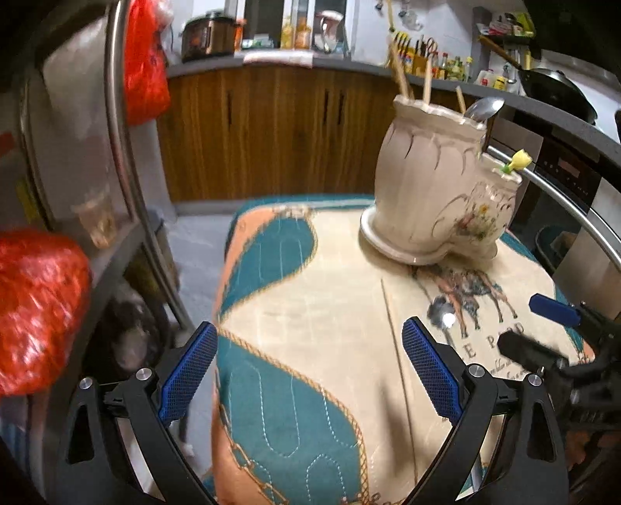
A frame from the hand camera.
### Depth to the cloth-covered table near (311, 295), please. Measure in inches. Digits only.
7.5

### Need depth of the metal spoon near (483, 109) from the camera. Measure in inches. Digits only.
5.4

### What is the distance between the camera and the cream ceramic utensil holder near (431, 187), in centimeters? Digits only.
16.2

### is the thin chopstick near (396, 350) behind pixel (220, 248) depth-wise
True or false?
False.

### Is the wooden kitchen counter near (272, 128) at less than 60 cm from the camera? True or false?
False.

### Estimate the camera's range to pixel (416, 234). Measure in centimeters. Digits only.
19.8

